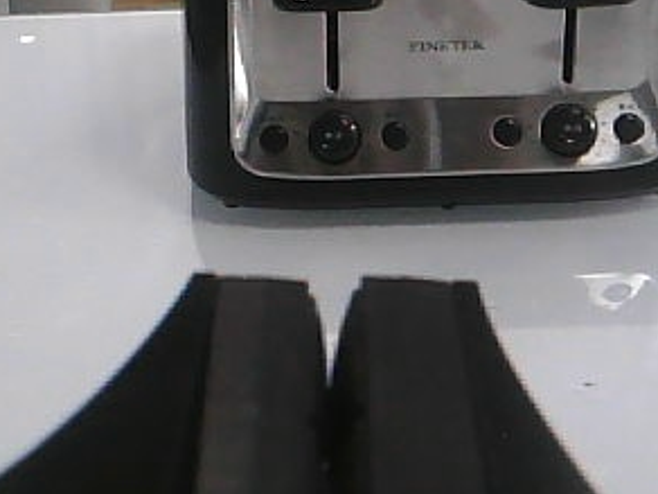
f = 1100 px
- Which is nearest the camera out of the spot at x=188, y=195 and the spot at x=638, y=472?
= spot at x=638, y=472
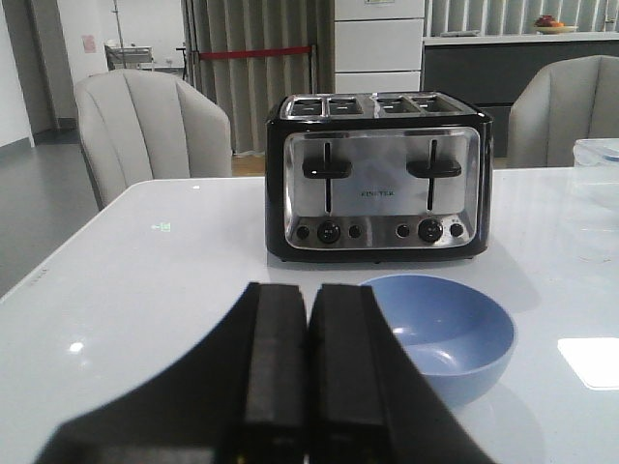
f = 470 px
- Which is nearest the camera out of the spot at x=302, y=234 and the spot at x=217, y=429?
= spot at x=217, y=429
